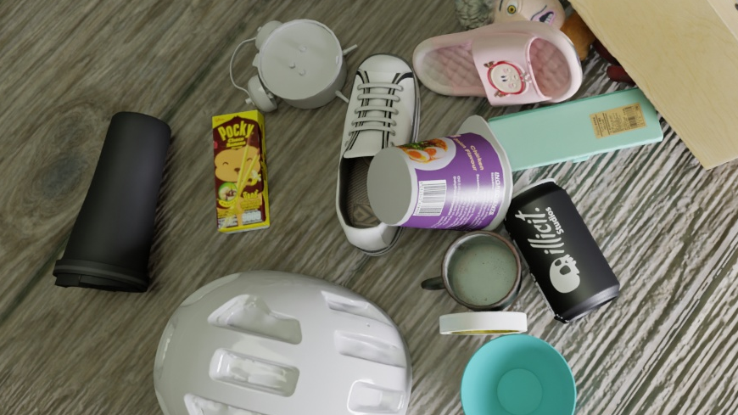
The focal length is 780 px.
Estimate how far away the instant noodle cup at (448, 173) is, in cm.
84.9
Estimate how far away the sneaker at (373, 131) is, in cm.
91.2
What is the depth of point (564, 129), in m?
0.834
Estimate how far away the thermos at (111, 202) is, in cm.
94.6
